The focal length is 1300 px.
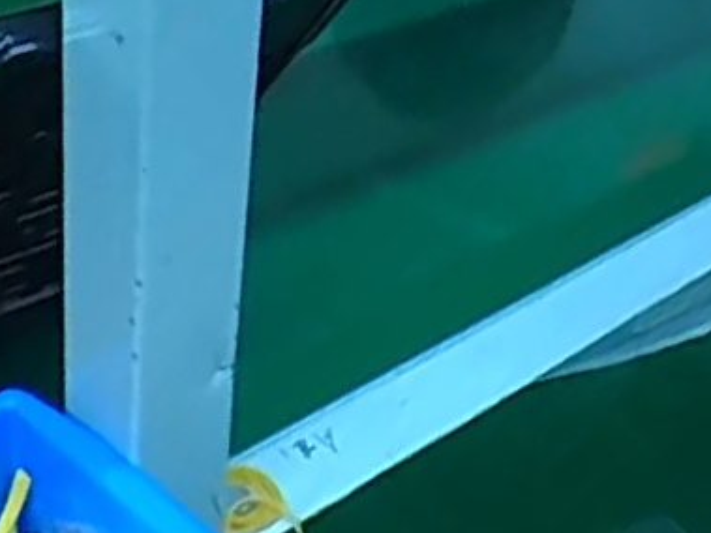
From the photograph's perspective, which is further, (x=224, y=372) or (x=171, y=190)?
(x=224, y=372)

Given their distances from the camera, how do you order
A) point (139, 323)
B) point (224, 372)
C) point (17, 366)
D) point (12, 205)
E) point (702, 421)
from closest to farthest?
point (139, 323) < point (224, 372) < point (12, 205) < point (17, 366) < point (702, 421)

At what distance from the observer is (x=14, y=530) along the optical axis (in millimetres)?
431

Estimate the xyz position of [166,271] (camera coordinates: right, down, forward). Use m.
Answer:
(-0.054, 0.001, 0.368)

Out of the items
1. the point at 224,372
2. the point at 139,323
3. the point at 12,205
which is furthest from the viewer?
the point at 12,205

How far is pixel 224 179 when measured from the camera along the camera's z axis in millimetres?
372

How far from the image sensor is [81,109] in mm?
357

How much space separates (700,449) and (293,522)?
7.71 inches

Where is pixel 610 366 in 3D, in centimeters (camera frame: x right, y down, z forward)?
(11.4, 4.5, 59.5)

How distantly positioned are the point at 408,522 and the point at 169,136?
0.670 ft

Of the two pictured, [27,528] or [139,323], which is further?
[27,528]

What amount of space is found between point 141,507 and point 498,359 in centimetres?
25.6

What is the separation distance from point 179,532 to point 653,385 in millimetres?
294

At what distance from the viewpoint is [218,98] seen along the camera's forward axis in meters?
0.358

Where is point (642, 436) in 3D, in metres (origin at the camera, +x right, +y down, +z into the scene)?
(0.124, 0.074, 0.575)

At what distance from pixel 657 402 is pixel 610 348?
0.117 ft

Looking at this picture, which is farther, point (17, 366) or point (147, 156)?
point (17, 366)

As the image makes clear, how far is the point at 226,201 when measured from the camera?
1.236 feet

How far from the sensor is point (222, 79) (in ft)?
1.164

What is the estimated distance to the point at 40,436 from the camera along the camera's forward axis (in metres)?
0.409

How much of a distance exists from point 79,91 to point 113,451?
0.383 ft

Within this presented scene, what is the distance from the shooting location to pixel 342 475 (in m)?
0.503

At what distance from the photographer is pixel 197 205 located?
1.209 feet
